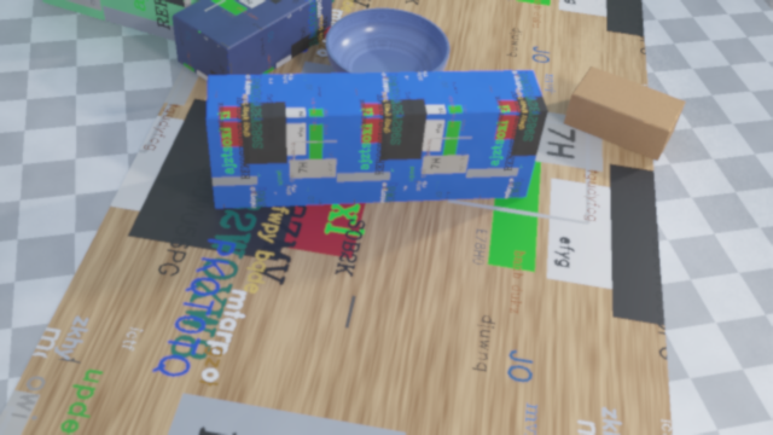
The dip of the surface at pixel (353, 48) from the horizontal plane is 32 deg.
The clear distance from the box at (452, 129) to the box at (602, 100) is 5.1 cm.
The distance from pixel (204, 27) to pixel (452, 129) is 19.1 cm.
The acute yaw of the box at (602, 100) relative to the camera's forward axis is 65 deg.
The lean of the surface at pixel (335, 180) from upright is 0 deg.
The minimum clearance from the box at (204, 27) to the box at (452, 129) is 6.6 cm.
